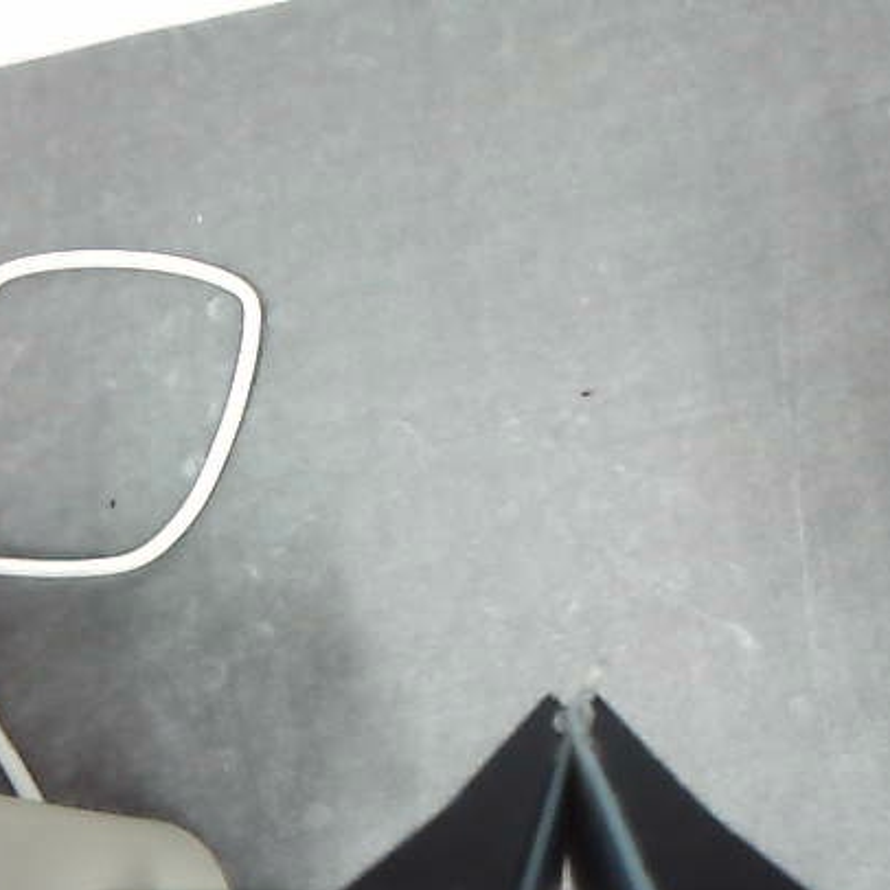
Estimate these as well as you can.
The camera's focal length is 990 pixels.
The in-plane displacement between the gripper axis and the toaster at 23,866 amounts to 5.8 inches left and 4.1 inches down.
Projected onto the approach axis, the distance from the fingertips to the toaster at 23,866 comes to 3.6 inches.
